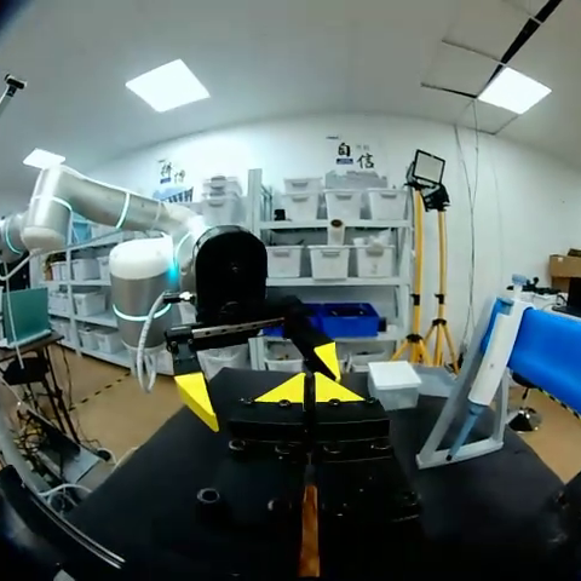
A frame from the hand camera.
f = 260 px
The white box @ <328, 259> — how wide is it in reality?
25.0 centimeters, roughly.
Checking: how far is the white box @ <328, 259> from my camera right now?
Roughly 173.4 centimeters from the viewpoint.
